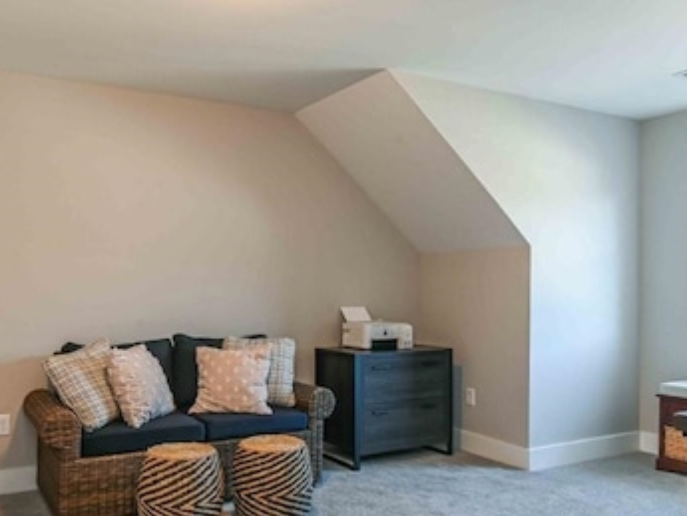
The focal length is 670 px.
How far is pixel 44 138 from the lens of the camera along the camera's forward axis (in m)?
3.92

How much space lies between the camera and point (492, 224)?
459 cm

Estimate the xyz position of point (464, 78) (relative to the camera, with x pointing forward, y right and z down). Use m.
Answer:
(4.18, 0.72, -1.08)

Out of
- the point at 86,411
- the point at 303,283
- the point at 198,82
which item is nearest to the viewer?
the point at 86,411

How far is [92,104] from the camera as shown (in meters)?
4.08

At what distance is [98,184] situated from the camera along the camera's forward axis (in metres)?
4.08

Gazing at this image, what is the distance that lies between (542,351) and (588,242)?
0.88 m

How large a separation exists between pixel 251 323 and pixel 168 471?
1.71m

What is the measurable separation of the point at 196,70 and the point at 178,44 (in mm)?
423

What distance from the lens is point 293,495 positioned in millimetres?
3203

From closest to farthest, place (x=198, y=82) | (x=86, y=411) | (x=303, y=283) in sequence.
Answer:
(x=86, y=411) < (x=198, y=82) < (x=303, y=283)

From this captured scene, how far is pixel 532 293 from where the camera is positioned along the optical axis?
4.54 metres

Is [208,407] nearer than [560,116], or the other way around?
[208,407]

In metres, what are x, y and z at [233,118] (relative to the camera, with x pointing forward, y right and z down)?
(4.62, -0.76, -0.96)

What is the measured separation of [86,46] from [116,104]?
29.6 inches

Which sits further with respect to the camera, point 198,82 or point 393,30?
point 198,82

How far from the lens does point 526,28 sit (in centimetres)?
337

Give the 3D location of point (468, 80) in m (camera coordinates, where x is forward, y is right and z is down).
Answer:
(4.22, 0.76, -1.08)

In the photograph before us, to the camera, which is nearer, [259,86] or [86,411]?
[86,411]

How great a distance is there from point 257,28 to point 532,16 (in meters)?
1.28

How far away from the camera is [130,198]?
419 cm

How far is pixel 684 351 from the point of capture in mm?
4864

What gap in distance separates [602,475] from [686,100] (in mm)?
2507
